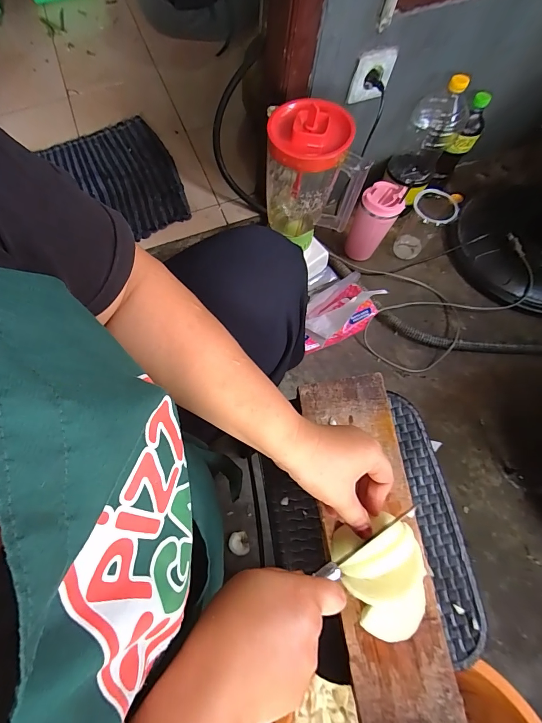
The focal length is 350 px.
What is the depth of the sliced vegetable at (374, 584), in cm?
32.2
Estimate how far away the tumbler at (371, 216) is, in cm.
79.2
